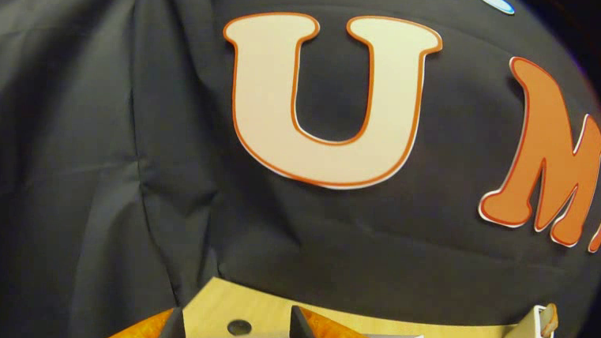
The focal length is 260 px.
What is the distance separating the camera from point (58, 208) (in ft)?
1.025

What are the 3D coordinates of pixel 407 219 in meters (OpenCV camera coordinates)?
(0.156, 0.074, 0.334)

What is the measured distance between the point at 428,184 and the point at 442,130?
8.1cm

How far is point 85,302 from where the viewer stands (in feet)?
1.118

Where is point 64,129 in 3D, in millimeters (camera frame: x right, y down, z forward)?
(-430, -111, 319)

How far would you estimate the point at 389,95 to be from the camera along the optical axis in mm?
299

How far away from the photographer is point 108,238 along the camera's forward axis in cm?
40.3

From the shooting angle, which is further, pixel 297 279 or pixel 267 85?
pixel 297 279

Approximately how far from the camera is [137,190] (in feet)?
1.502

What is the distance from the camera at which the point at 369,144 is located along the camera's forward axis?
0.324 m

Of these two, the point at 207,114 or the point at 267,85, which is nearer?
the point at 267,85

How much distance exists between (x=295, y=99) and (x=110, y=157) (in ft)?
1.294

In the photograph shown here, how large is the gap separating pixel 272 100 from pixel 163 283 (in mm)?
573

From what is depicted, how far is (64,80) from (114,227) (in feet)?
1.254

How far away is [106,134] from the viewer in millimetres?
403

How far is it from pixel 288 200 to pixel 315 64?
23.0 cm

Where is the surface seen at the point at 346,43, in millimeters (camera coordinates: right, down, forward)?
(73, -190, 301)

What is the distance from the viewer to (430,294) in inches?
14.29

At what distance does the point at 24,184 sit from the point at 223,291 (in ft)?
1.654

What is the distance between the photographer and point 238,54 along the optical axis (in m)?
0.342

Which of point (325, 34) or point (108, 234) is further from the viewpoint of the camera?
point (108, 234)
